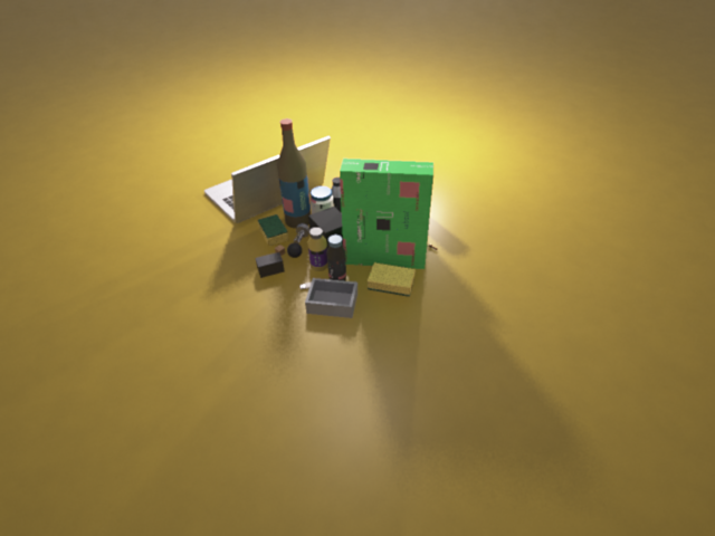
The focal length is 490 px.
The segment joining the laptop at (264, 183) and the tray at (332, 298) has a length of 40.1 centimeters.
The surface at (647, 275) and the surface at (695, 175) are 56.7 centimeters apart.
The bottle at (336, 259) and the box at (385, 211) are 16.0 centimeters apart.
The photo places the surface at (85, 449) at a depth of 89.1 centimeters.
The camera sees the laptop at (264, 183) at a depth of 133.5 centimeters.
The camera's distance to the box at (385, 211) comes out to 112.8 centimeters.
